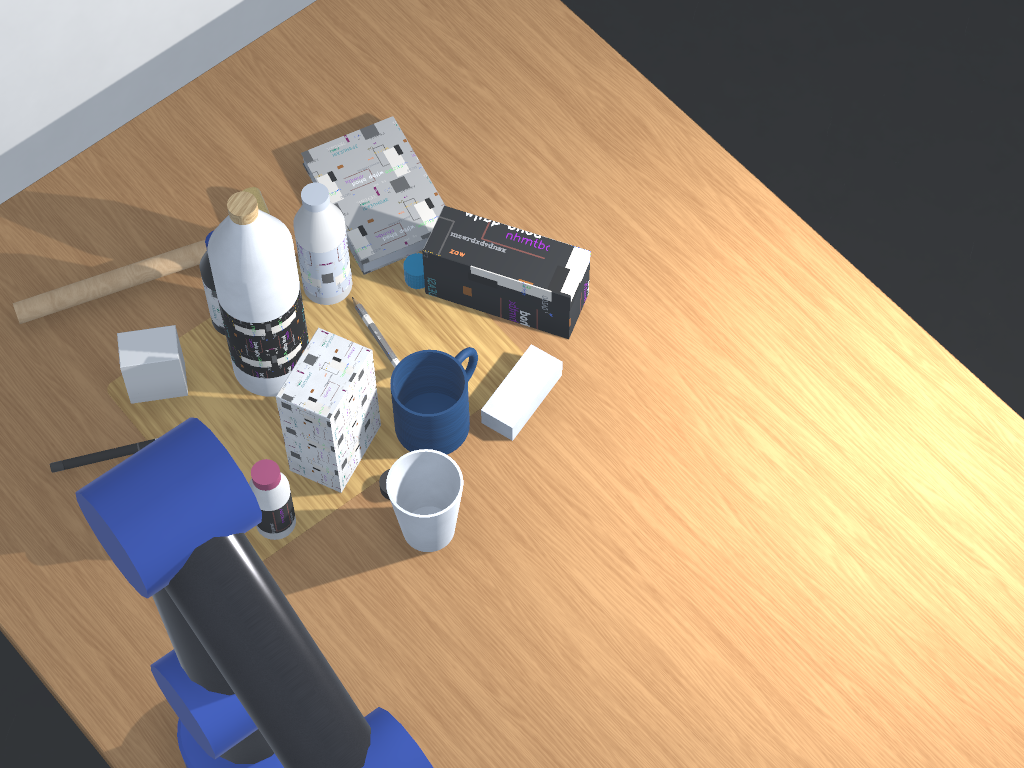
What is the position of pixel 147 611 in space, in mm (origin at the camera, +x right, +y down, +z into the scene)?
(-383, 239, 2430)

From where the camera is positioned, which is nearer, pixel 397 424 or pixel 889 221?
pixel 397 424

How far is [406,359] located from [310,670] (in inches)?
22.10

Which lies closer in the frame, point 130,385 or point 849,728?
point 849,728

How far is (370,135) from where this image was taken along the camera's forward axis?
2.709m

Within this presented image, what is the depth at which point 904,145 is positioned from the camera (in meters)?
3.681

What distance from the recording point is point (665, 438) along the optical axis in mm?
2529

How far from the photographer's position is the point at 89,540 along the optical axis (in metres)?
2.472

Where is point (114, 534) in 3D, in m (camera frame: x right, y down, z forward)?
(-0.328, 0.124, 1.907)

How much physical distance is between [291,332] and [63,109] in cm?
53.2

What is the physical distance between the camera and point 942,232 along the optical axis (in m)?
3.597

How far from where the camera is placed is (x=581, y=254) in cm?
254.4

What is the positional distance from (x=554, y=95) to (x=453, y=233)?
296mm

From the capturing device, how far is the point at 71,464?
250.7cm

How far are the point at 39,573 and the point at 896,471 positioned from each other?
92.5cm

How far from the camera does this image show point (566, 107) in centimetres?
275.6

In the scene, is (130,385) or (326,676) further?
(130,385)
